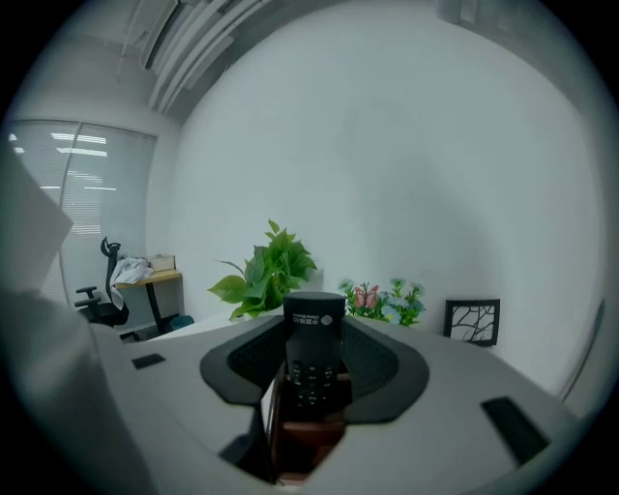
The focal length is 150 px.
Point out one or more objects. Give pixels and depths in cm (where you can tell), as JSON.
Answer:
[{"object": "remote control", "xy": [314, 360], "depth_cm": 10.0}, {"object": "flower pot", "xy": [387, 302], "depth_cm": 21.6}, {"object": "brown holder", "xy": [308, 434]}, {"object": "leafy plant", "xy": [271, 271], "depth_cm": 31.6}]

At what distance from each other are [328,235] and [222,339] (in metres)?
0.356

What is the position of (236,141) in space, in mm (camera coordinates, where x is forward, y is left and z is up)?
(576, 374, 509)

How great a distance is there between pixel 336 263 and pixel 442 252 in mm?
265

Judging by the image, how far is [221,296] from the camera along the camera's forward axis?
0.269 m

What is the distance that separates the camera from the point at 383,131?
0.993 feet

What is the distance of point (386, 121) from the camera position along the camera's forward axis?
294mm

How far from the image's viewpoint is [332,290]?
404 mm

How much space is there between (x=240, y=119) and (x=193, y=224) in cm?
72.3

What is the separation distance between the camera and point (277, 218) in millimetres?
476

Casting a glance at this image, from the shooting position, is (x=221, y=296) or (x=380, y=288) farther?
(x=380, y=288)

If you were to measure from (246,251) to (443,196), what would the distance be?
2.168 ft

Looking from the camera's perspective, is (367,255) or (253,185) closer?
(367,255)

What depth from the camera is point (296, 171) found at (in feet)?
1.409

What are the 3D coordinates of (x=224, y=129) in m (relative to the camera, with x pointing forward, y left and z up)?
(0.636, 0.512, 0.678)

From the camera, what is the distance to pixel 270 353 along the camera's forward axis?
3.26 inches

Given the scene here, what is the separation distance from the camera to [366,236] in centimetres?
35.2

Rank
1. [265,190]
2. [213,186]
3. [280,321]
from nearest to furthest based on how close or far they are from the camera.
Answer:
1. [280,321]
2. [265,190]
3. [213,186]
